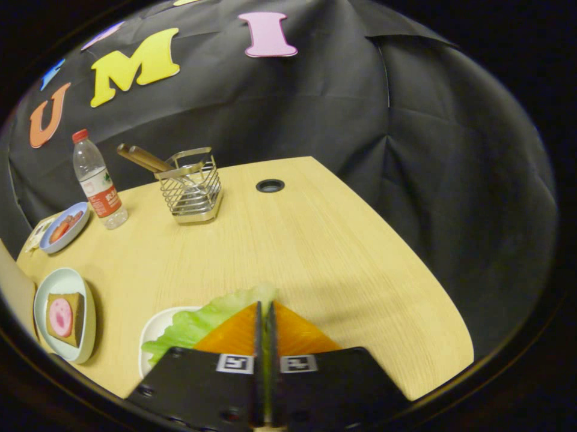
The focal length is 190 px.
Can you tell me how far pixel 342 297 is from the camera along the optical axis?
0.18 m

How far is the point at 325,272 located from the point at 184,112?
0.64m

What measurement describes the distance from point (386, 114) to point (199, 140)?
740 mm

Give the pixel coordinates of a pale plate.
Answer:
(82, 303)

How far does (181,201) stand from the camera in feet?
0.97

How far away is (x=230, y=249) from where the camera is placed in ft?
0.83

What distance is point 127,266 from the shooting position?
0.674 feet

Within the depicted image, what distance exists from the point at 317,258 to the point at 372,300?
93 mm

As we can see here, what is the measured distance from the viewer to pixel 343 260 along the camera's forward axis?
236 millimetres

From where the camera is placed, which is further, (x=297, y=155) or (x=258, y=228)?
(x=297, y=155)

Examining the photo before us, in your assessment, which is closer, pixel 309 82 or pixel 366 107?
pixel 309 82

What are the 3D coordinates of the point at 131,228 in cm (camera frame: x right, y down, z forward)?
(-31.0, 2.7, 29.0)

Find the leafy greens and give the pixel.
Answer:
(201, 321)

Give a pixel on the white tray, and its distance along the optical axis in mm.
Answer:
[151,332], 121 mm

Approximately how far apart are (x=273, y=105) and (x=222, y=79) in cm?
20.8

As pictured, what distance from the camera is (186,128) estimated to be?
1.654 ft

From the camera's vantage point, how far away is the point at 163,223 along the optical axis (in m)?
0.31

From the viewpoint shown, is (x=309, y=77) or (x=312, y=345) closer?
(x=312, y=345)

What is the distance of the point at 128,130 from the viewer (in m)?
0.41

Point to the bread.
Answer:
(65,318)

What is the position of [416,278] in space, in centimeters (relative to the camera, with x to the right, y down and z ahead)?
(16.9, 9.0, 19.8)
